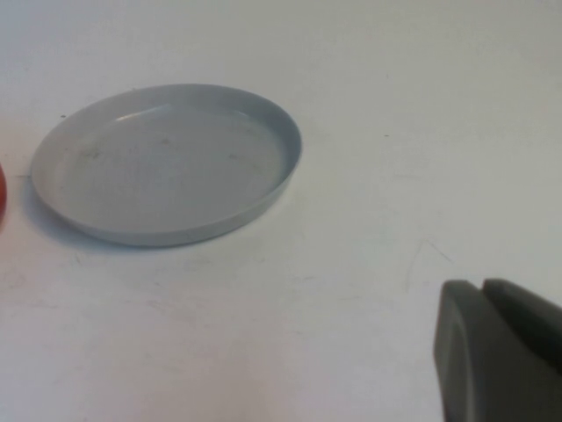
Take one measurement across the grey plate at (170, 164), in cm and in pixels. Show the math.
True size ≈ 18.8 cm
Edges: (32, 183), (300, 147)
Size in pixels = √((300 - 32)² + (183 - 147)²) = 270 px
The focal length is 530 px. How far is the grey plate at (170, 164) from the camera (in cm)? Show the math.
Depth = focal length · true size / size in pixels = 530 · 18.8 / 270 = 36.9 cm
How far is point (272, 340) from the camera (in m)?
0.28
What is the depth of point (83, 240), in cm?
34.0
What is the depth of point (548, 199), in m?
0.37
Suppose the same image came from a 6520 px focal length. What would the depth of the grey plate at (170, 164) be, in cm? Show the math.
Depth = focal length · true size / size in pixels = 6520 · 18.8 / 270 = 454.0 cm
